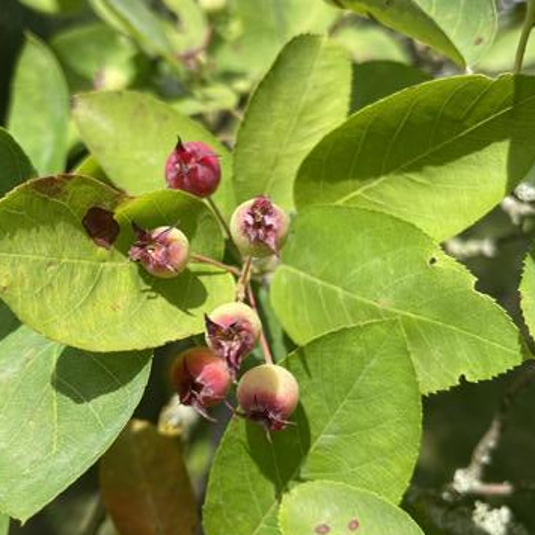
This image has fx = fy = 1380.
the pink berry seen at column 199, row 379 grip opening ... 0.9 centimeters
measured depth of the pink berry seen at column 199, row 379 ... 21.7 centimeters
camera depth of the shaded leaf seen at column 45, row 418 ... 21.9 centimeters
